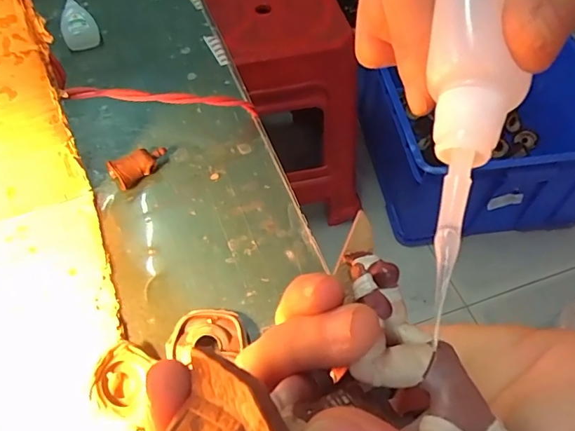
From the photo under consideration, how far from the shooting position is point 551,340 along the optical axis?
0.14 m

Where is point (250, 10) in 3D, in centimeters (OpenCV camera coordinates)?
(-6.9, -37.9, 89.3)

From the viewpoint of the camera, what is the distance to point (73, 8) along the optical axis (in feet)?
1.62

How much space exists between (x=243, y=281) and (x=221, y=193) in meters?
0.08

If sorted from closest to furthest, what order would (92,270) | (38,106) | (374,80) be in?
1. (38,106)
2. (92,270)
3. (374,80)

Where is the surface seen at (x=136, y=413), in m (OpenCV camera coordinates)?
(-0.090, 0.119, 0.284)

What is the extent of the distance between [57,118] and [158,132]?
0.12 meters

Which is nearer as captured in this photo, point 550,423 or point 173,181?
point 550,423

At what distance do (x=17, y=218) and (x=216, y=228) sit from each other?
0.15 metres

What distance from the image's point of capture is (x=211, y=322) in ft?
1.04

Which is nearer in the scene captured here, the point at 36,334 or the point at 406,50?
the point at 406,50

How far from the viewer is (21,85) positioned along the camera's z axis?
281 mm

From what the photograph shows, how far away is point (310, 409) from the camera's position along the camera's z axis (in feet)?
0.35

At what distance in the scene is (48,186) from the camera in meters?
0.36

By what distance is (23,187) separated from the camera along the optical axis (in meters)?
0.35

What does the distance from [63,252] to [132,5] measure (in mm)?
318

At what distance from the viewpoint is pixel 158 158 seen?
1.331ft

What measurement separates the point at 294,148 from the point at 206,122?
101.9cm

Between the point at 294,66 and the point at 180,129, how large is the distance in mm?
454

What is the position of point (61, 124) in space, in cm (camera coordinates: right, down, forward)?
(-15.5, -6.3, 32.5)

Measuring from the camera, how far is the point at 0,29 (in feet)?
0.82

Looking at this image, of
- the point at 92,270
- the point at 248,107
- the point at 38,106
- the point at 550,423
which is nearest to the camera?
the point at 550,423

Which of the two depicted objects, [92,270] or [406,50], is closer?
[406,50]
